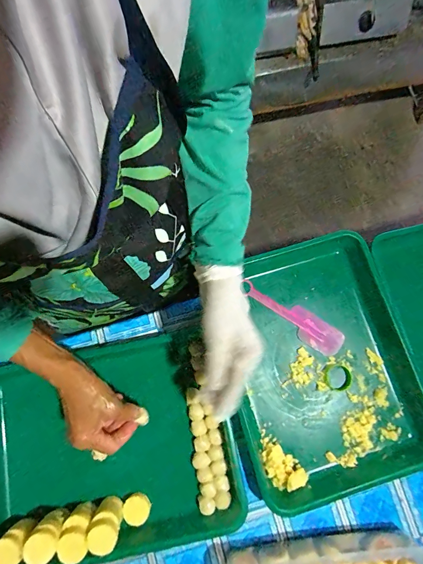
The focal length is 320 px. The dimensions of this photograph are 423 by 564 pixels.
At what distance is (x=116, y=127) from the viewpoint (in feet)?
0.581

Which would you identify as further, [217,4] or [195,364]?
[195,364]

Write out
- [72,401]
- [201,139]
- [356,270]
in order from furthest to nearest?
1. [356,270]
2. [72,401]
3. [201,139]

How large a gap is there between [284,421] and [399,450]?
0.560 ft

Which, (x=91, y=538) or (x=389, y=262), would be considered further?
(x=389, y=262)

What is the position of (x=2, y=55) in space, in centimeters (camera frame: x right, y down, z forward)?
(-8.0, -8.7, 12.2)

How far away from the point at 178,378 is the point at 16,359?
22.4cm

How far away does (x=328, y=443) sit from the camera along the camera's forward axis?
1.566 ft

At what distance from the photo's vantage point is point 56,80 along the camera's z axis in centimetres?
14.8

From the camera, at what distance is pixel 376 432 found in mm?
480

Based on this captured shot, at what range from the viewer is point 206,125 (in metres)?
0.319

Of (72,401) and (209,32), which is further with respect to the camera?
(72,401)

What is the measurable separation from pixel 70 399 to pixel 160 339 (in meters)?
0.169

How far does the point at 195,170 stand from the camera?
341 millimetres

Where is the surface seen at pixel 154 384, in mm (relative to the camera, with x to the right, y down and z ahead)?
(-88, 160, 492)

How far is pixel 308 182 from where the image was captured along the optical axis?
1399 millimetres

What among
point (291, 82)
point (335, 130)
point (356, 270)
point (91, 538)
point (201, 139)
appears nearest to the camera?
point (201, 139)

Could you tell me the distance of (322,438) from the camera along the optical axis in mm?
478

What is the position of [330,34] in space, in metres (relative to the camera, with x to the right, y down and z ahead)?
(0.384, -0.797, 1.018)

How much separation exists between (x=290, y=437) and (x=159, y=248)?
1.143 ft

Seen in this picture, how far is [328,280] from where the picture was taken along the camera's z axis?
1.729 feet

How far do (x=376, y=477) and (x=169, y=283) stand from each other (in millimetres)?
405

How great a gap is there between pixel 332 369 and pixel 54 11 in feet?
1.681
